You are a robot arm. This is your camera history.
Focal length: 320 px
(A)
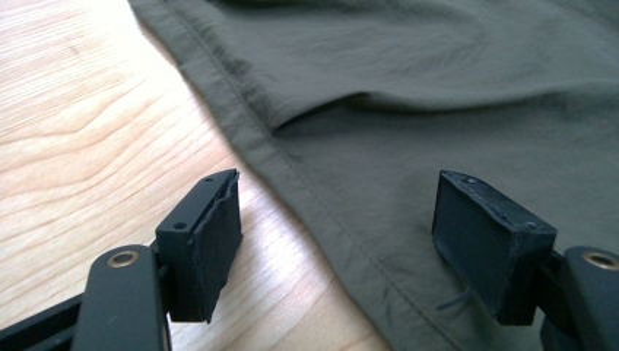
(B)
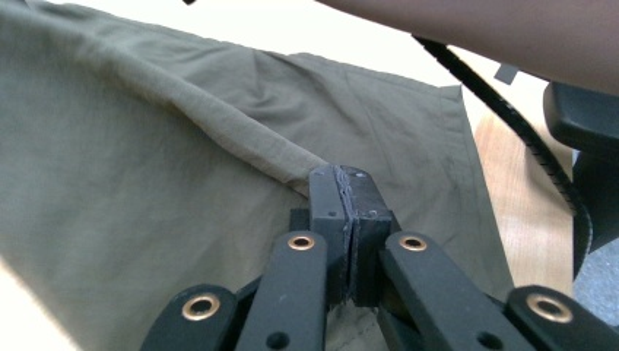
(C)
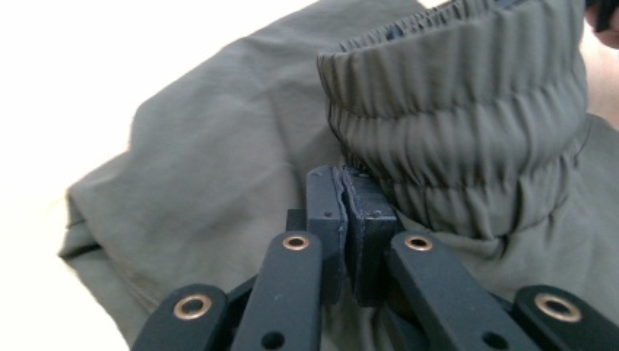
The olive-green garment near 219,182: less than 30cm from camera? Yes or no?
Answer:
Yes
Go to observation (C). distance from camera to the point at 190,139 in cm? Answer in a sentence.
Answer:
I'd estimate 16.4cm.
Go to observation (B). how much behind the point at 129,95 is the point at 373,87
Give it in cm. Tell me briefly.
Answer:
Something like 4.8cm.
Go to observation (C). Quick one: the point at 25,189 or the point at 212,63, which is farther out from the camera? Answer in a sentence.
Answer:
It would be the point at 212,63.
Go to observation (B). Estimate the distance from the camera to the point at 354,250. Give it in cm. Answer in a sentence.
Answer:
It's roughly 8.5cm from the lens.
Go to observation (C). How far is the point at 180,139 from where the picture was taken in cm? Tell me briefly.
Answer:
Maybe 16.4cm.
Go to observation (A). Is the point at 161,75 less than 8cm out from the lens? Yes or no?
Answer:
No
